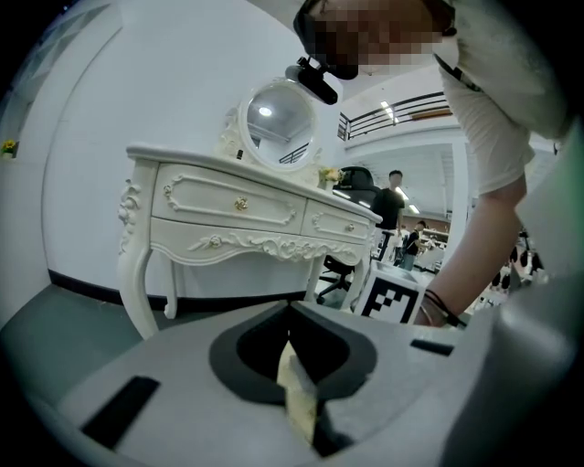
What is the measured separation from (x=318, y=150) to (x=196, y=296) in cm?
119.9

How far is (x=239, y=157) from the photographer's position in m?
0.566

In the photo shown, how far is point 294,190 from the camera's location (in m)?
0.378

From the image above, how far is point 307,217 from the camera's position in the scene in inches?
17.09

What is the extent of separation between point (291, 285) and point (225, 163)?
0.922m

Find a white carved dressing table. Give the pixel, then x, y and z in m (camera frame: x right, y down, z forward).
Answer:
[238, 205], at (-0.119, -0.062, 0.289)

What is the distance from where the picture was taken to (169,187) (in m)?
0.220

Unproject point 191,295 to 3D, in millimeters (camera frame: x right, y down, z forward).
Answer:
(-577, 360, 651)

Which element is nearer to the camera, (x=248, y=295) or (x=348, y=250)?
(x=348, y=250)

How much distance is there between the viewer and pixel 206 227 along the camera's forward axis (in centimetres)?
27.3

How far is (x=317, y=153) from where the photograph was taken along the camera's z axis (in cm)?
84.3

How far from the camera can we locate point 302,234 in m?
0.440

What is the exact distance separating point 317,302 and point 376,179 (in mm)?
4587

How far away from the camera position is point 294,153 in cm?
80.9

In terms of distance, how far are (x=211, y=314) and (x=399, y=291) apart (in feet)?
3.044

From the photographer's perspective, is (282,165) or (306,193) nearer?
(306,193)

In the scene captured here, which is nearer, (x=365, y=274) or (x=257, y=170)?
(x=257, y=170)

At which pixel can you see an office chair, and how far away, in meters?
[337,269], 1.151 meters

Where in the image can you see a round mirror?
[272, 122]

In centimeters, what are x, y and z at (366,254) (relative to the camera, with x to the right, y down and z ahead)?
(37.7, 10.8, 65.2)
